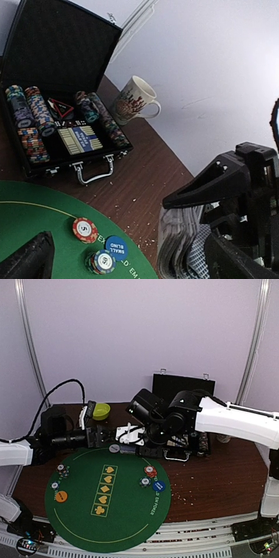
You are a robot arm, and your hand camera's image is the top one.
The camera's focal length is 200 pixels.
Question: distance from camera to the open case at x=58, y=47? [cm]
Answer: Approximately 38.7 centimetres

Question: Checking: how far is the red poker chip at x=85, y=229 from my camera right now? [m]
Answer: Approximately 0.281 metres

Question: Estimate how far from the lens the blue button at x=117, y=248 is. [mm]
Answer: Approximately 310 millimetres

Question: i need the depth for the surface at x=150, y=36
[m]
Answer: Approximately 0.746 metres

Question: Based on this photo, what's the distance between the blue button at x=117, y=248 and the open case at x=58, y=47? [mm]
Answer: Approximately 437 millimetres

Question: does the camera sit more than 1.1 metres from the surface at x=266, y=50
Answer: No

